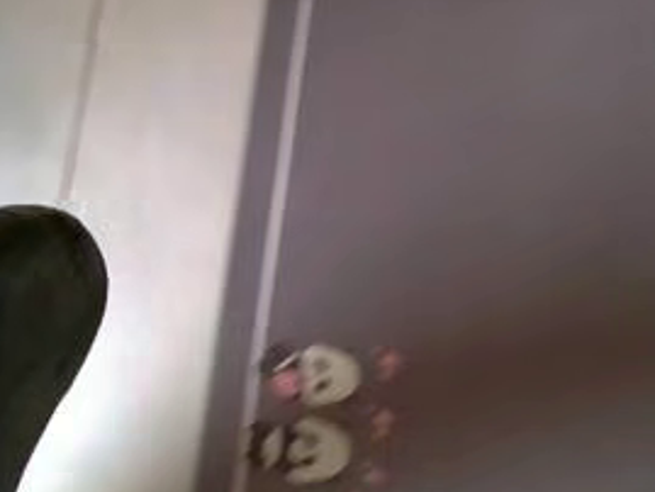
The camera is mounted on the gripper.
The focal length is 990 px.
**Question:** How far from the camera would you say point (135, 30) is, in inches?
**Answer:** Around 25.0 in.

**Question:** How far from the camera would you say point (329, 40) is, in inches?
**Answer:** Around 27.6 in.

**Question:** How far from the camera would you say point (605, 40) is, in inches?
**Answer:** Around 31.8 in.

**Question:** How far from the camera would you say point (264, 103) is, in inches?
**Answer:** Around 26.7 in.

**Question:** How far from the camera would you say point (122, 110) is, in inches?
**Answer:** Around 25.0 in.

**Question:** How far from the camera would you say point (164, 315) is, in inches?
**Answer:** Around 25.3 in.

